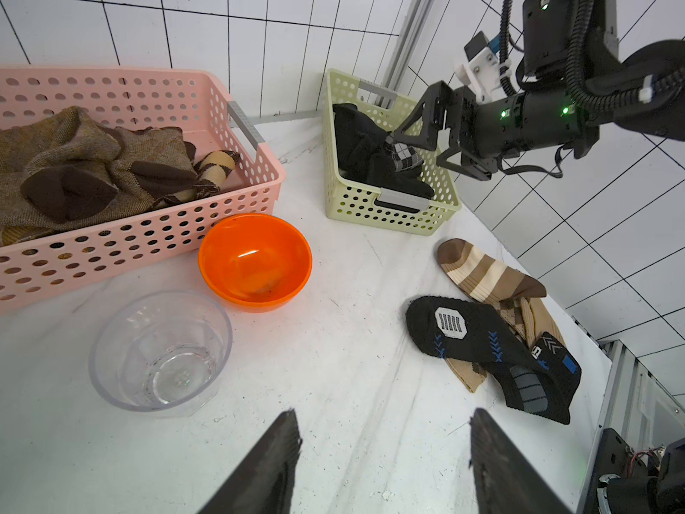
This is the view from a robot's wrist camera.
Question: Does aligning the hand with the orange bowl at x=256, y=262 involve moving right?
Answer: No

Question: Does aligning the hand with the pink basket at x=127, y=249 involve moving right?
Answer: No

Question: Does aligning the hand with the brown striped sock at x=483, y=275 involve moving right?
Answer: Yes

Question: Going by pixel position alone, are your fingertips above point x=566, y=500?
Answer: Yes

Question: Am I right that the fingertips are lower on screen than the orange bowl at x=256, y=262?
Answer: Yes

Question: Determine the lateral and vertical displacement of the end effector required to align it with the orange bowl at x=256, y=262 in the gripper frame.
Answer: 140 mm to the left / 71 mm down

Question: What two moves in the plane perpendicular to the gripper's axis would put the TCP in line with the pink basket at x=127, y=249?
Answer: 237 mm to the left / 30 mm down

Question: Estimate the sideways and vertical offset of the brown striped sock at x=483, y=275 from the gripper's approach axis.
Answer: 180 mm to the right / 150 mm down

